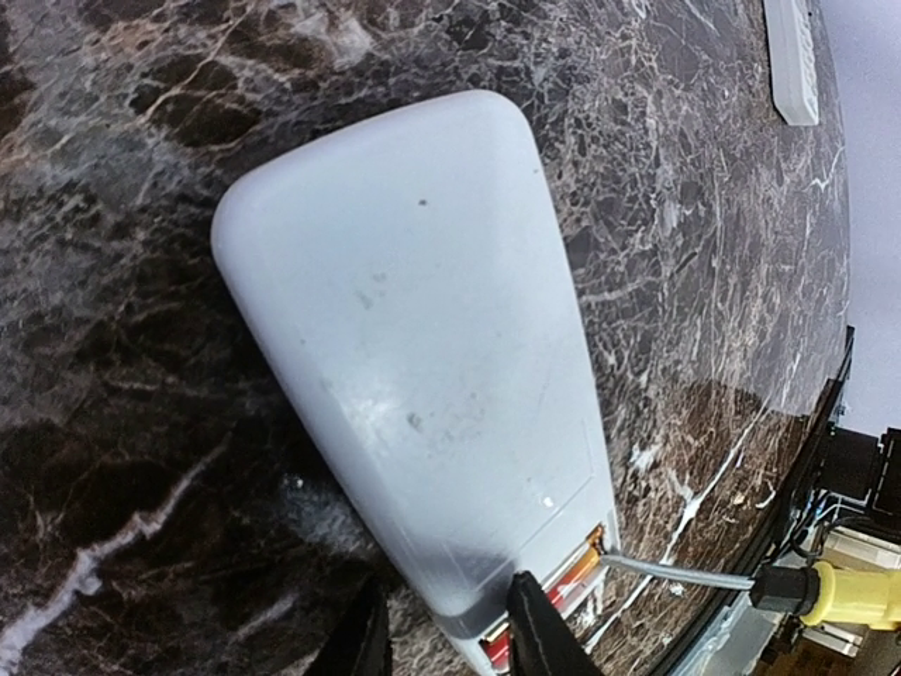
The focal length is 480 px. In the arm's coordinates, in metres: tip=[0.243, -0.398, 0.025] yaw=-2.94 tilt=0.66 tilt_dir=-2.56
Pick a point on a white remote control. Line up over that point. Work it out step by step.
White remote control: at (793, 62)
Spot straight below the gripper: (450, 595)
Error right in the picture ≈ 0.219 m
Error up in the picture ≈ 0.175 m
Picture right, in the arm's axes = (cos(yaw), sin(yaw)) = (cos(-2.94), sin(-2.94)) = (-0.980, -0.200)
Picture up, in the arm's axes = (-sin(yaw), cos(yaw)) = (0.200, -0.980)
Move = error right × picture right + error up × picture up = 0.219 × (-0.980, -0.200) + 0.175 × (0.200, -0.980) = (-0.180, -0.215) m
Goal = tip + move = (0.243, -0.398) + (-0.180, -0.215) = (0.063, -0.613) m
Distance to move = √((-0.180)² + (-0.215)²) = 0.280 m
Lined up already (within 0.02 m)? 0.280 ≥ 0.02, so no
